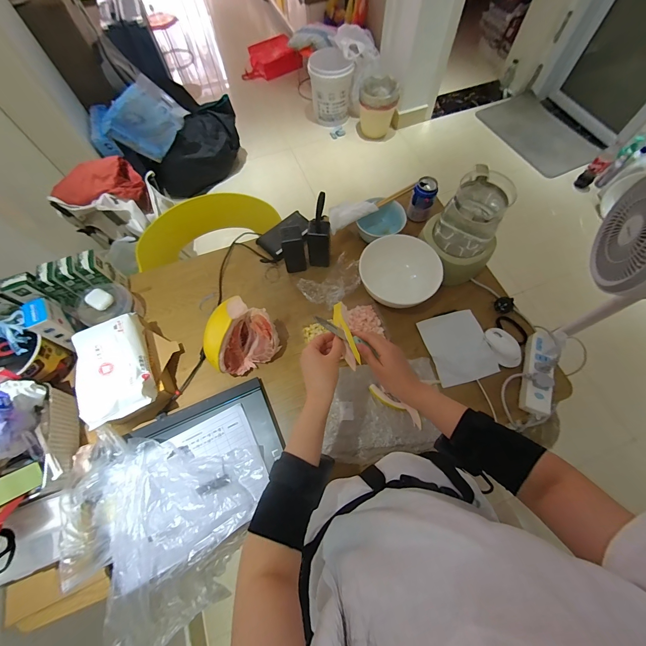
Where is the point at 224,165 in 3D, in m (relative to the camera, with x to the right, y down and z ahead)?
(-0.642, -1.032, 1.942)

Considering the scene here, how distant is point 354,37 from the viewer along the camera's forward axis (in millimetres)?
1880

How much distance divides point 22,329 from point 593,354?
208.7 cm

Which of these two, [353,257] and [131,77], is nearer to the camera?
[353,257]

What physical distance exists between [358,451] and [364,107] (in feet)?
7.245

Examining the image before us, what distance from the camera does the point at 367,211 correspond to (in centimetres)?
78.0

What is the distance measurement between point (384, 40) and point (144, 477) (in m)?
2.630

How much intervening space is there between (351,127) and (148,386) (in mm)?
2352

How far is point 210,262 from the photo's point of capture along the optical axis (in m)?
0.827

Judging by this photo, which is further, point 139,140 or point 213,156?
point 213,156

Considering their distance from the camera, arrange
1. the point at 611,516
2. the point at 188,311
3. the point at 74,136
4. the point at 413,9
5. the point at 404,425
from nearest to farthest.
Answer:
the point at 611,516, the point at 404,425, the point at 188,311, the point at 74,136, the point at 413,9

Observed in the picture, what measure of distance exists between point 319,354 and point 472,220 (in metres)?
0.468

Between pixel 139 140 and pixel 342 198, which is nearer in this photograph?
pixel 139 140

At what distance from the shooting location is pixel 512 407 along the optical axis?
0.661m

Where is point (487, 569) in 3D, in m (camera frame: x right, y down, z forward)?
(0.126, 0.189, 0.227)

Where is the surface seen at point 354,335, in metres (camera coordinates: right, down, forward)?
(0.053, 0.021, 0.498)

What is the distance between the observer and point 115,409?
1.869 feet

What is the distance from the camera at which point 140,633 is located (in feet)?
1.657

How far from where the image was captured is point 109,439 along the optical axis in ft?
1.914

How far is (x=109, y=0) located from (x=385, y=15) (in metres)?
1.628

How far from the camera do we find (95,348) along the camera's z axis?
59.5 centimetres

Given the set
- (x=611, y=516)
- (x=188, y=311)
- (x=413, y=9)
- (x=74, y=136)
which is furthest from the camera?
(x=413, y=9)

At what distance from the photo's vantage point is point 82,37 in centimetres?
139.5
